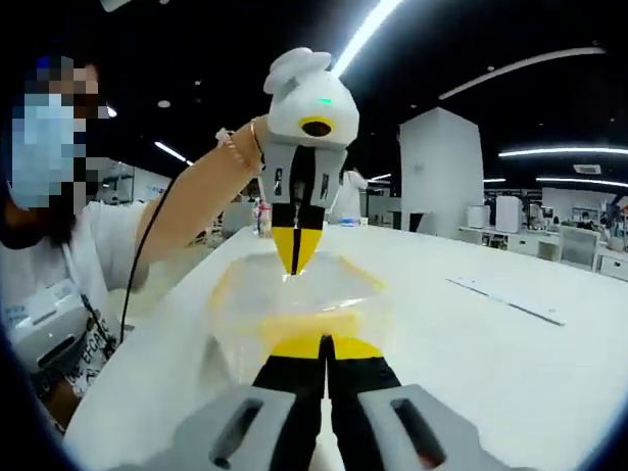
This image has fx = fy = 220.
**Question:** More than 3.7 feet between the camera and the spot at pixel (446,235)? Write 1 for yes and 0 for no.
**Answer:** 1

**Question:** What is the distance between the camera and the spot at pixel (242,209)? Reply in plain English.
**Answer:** Depth: 9.6 feet.

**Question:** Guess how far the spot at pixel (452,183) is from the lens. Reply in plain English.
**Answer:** That's 8.4 feet.

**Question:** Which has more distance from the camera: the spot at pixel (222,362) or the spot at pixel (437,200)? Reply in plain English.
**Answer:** It's the spot at pixel (437,200).

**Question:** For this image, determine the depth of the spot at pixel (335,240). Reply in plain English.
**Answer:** It's roughly 3.4 feet from the lens.

